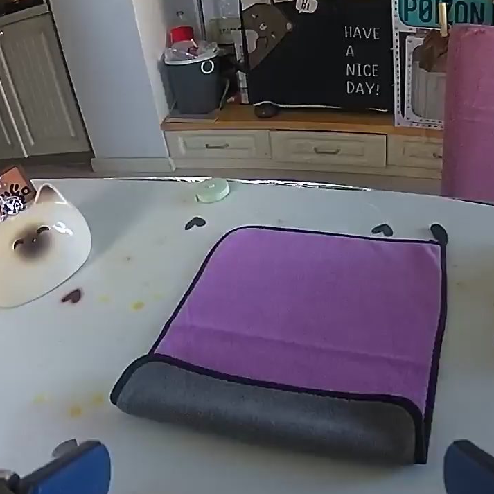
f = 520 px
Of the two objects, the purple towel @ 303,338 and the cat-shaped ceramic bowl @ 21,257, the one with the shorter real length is the cat-shaped ceramic bowl.
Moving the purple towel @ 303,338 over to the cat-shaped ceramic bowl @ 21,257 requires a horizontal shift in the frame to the left.
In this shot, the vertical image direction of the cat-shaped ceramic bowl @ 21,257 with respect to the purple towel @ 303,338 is up.
